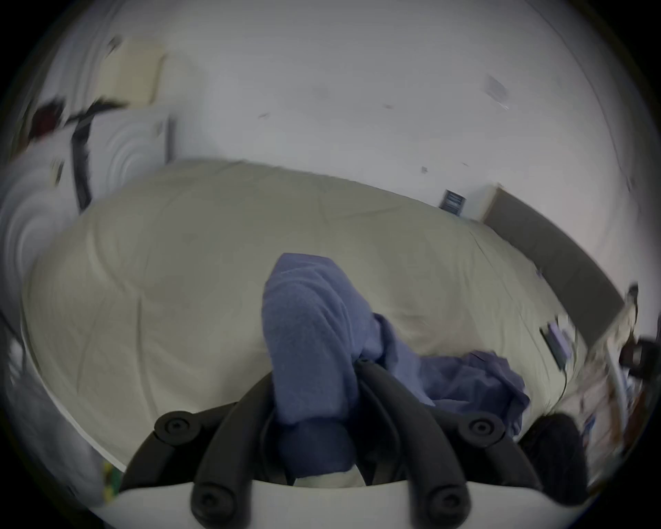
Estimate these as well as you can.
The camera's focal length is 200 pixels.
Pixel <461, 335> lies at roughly 0.277 metres from the camera.
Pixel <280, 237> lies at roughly 0.423 metres from the camera.
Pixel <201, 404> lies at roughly 0.146 metres from the camera.
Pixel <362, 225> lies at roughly 0.538 metres from the camera.
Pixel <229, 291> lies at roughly 0.279 metres from the camera.
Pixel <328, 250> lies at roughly 0.409 metres from the camera.
